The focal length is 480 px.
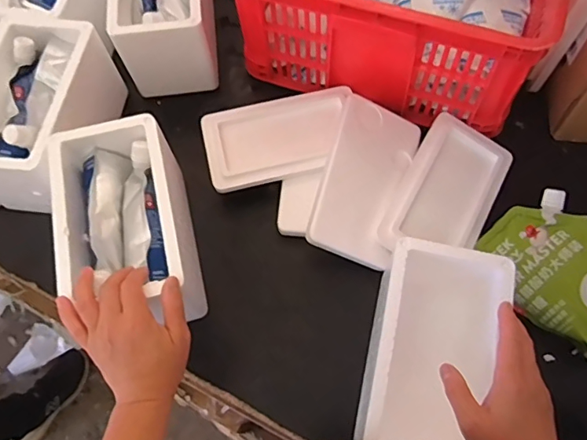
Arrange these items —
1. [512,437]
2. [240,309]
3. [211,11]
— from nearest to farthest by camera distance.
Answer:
1. [512,437]
2. [240,309]
3. [211,11]

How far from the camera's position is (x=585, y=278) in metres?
0.537

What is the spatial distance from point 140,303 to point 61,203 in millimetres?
159

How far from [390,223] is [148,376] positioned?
13.09 inches

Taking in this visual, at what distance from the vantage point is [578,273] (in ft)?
1.781

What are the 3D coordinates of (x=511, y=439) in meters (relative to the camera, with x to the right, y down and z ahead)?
(0.181, 0.183, 0.388)

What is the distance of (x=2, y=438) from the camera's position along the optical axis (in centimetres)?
121.1

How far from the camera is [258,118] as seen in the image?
685 mm

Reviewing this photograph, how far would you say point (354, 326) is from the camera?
2.048ft

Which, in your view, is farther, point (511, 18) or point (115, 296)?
point (511, 18)

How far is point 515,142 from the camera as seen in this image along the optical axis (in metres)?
0.699

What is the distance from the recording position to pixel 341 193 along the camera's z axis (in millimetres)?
608

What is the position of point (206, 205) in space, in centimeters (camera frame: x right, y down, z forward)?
(-12.1, -2.0, 66.9)

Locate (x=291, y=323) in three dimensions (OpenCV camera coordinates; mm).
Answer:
(-3, 135, 623)

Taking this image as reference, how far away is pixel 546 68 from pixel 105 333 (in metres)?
0.674

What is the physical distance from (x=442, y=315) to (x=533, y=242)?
0.142m

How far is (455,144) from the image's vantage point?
65.1cm

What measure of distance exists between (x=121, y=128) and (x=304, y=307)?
319 mm

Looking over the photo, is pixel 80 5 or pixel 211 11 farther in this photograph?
pixel 211 11

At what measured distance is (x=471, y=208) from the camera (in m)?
0.618

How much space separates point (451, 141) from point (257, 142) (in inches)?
10.65

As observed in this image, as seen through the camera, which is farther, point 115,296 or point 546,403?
point 115,296

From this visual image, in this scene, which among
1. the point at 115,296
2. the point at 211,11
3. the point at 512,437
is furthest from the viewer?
the point at 211,11
